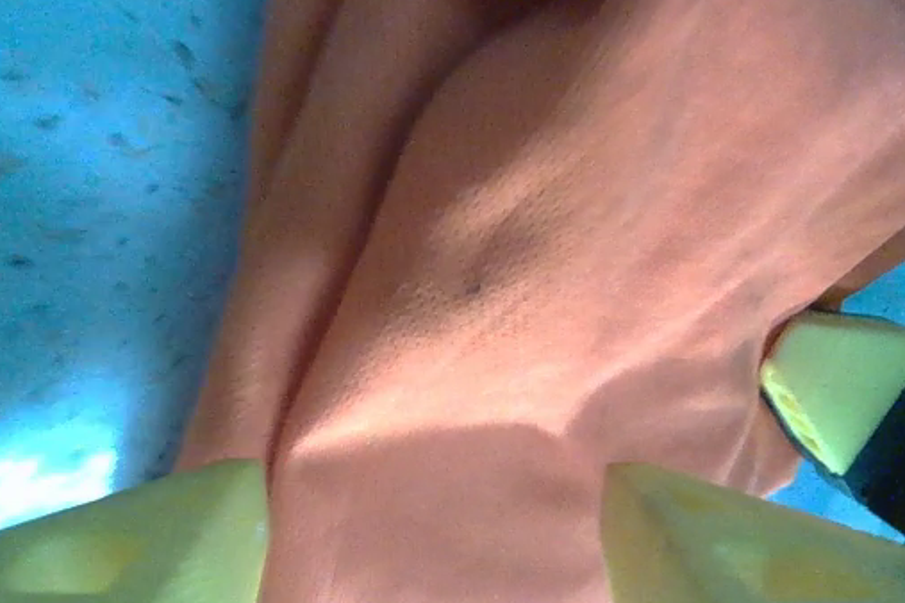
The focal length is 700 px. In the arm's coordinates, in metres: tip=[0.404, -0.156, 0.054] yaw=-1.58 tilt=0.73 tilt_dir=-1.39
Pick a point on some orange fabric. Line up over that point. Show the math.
Orange fabric: pixel (620, 88)
Where the gripper would land: (342, 428)
Error right in the picture ~ 0.031 m
Error up in the picture ~ 0.052 m
Picture right, in the arm's axes = (cos(yaw), sin(yaw)) = (cos(-1.58), sin(-1.58)) = (-0.009, -1.000)
Picture up, in the arm's axes = (-sin(yaw), cos(yaw)) = (1.000, -0.009)
Move = error right * picture right + error up * picture up = 0.031 * (-0.009, -1.000) + 0.052 * (1.000, -0.009) = (0.052, -0.031) m
Target = tip + move = (0.404, -0.156) + (0.052, -0.031) = (0.456, -0.187) m
Distance to move = sqrt(0.052**2 + (-0.031)**2) = 0.061 m
Lined up before moving (within 0.02 m)? 0.061 >= 0.02, so no
